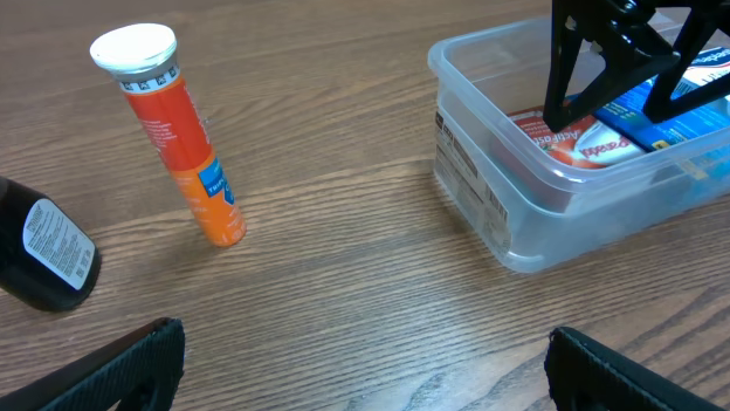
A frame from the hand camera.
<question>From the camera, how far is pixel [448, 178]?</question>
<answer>27.0 centimeters</answer>
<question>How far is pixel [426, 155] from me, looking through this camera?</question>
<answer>31.3 centimeters</answer>
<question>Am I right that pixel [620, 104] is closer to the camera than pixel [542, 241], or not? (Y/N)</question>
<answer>N</answer>
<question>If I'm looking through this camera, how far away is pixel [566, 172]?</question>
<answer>16.4 centimeters</answer>
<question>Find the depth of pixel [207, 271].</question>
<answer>24.8 centimeters</answer>
